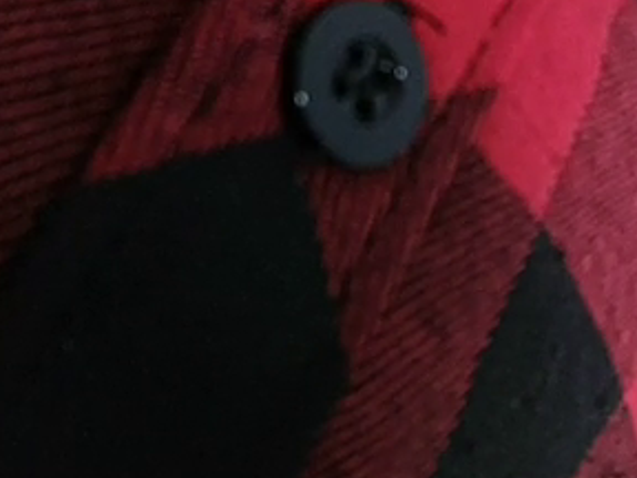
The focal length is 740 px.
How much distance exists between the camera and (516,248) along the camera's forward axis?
65mm

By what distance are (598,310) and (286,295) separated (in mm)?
42

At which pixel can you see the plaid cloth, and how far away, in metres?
[492, 317], 0.063 metres

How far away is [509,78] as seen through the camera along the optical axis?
63 mm

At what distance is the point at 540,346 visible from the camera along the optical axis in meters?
0.068

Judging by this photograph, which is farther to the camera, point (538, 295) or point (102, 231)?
point (538, 295)

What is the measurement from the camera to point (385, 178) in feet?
0.180

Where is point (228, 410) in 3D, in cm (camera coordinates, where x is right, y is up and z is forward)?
(-0.6, -1.2, 5.0)

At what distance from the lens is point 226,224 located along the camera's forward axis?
4.9 centimetres

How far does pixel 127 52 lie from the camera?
0.047 meters

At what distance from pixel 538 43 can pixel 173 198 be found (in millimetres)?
38

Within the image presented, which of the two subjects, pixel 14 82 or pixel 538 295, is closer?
pixel 14 82

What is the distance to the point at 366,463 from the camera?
5.6cm

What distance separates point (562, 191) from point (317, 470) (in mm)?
36

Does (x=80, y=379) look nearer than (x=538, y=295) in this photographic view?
Yes

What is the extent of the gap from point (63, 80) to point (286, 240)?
0.019 m

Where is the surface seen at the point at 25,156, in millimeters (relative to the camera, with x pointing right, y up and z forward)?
(-18, 5, 44)

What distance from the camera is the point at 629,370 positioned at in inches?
3.52
